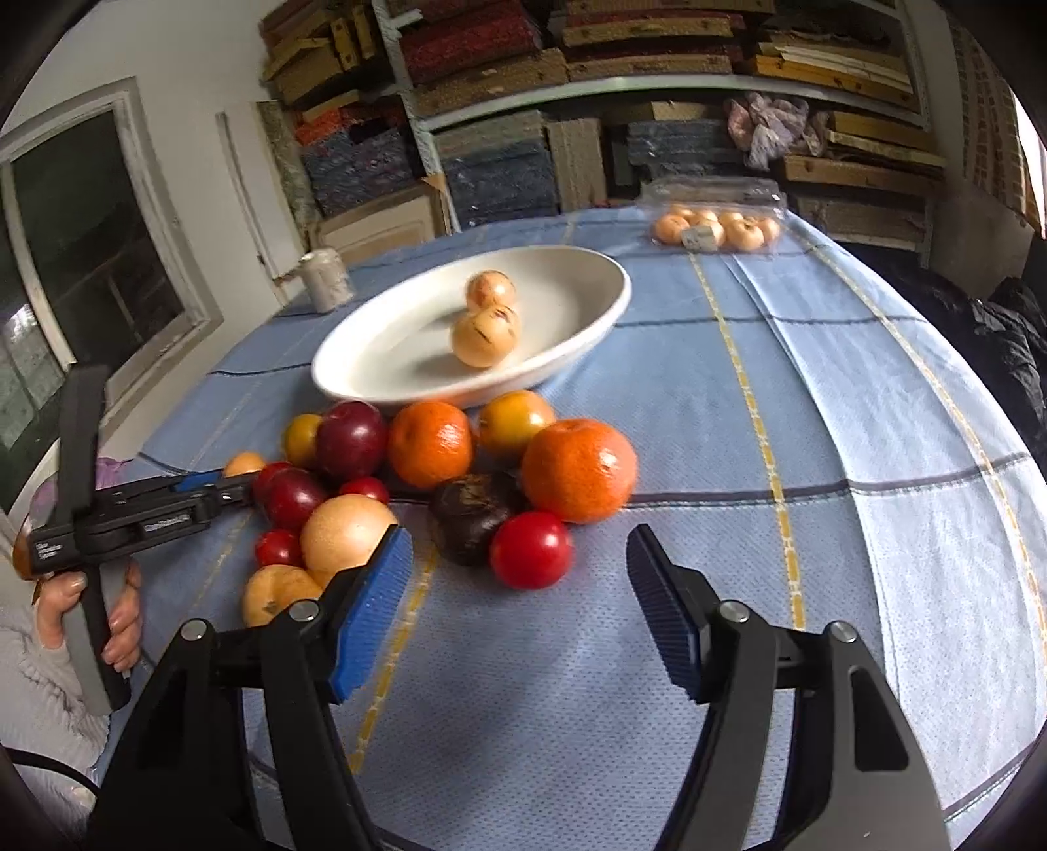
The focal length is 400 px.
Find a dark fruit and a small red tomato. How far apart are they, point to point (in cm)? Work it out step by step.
Dark fruit: at (470, 506), depth ≈ 16.9 cm
Small red tomato: at (532, 550), depth ≈ 14.1 cm
Gap across the image ≈ 2.8 cm
Depth gap = 16.9 − 14.1 = 2.8 cm
Distance = √(gap across the image² + depth gap²) = √(2.8² + 2.8²) = 4.0 cm
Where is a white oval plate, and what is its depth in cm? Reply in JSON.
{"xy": [387, 355], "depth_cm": 33.3}
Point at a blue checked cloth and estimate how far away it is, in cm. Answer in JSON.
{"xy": [826, 459], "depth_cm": 15.6}
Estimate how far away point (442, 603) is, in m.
0.157
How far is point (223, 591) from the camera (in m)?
0.181
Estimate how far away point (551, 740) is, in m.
0.106
